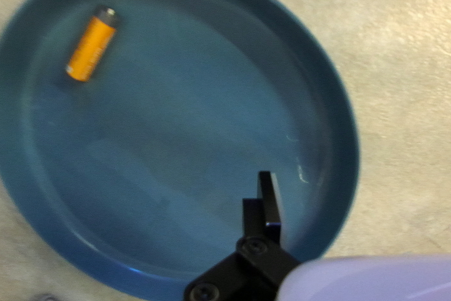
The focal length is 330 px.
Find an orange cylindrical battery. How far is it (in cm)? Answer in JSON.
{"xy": [100, 29], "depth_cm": 20.3}
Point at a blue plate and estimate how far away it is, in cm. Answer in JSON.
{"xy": [132, 150], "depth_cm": 24.5}
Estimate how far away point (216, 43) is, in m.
0.204
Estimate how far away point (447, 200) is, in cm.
23.7
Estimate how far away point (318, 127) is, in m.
0.220
